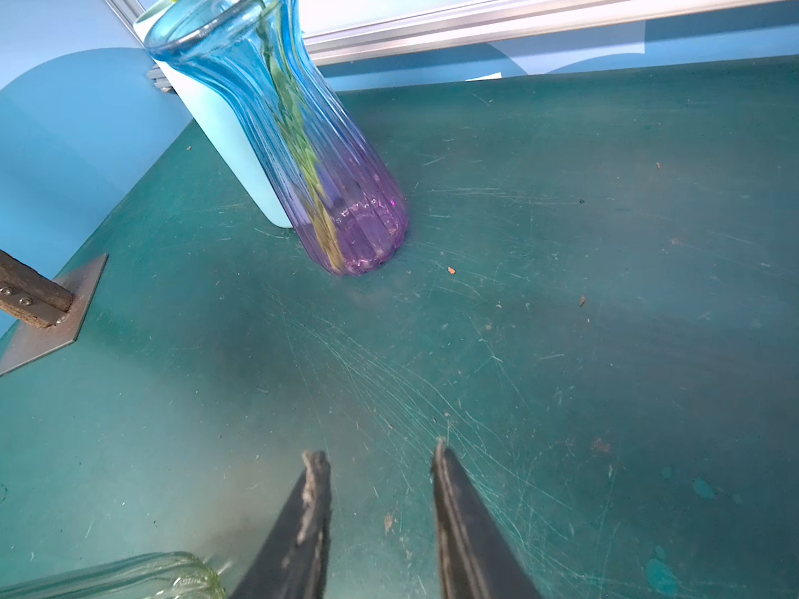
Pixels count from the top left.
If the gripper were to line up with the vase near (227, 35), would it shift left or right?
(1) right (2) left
(2) left
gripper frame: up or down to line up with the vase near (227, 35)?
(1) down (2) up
(2) up
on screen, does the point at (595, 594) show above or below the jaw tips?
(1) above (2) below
(2) below
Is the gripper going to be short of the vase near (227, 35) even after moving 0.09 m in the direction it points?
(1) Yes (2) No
(1) Yes
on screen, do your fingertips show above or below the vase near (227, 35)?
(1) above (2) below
(2) below
